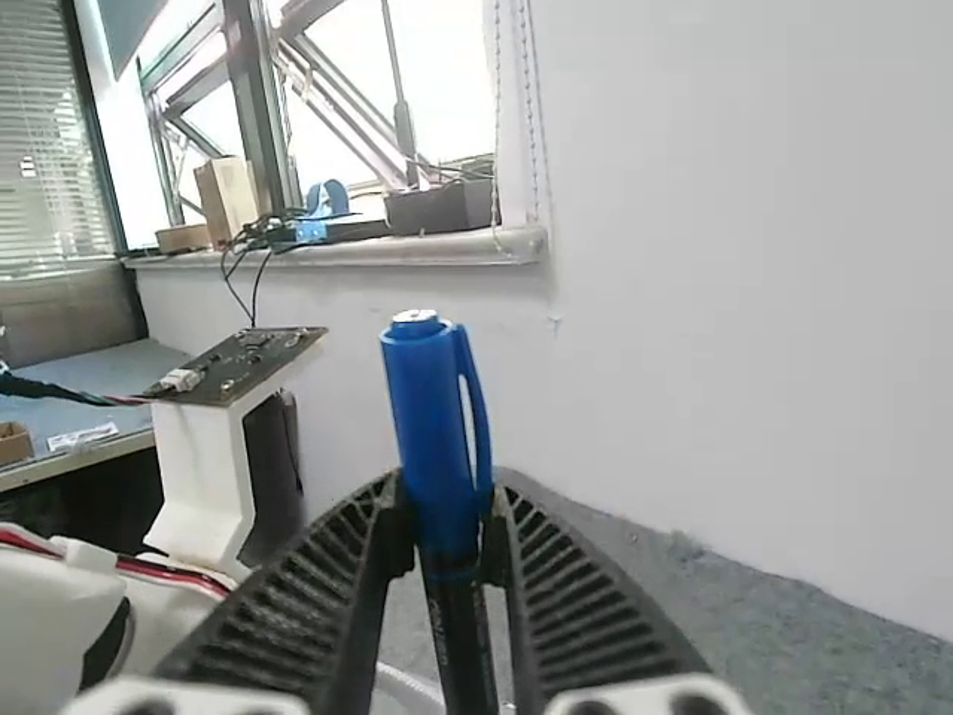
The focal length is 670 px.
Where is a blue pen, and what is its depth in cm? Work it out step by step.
Location: (435, 490)
Edge pixels: (414, 517), (489, 506)
Span in the image = sqrt((489 - 414)**2 + (517 - 506)**2) = 76 px
Real span ~ 1.4 cm
Depth = focal length * real span / span in the image = 670 * 1.4 / 76 = 12.3 cm
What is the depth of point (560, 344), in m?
0.669
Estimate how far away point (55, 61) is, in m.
1.998
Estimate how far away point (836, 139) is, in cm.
42.8
